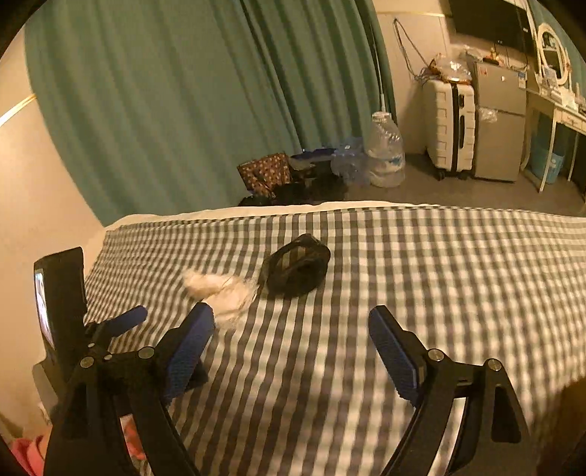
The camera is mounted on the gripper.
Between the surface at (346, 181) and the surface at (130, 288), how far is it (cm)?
135.2 centimetres
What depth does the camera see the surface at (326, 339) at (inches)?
7.9 inches
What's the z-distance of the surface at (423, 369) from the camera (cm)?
6.3 centimetres
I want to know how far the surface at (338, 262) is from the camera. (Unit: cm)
25.5 centimetres
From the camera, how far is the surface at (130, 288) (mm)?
340 millimetres
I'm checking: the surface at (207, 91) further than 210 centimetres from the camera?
No
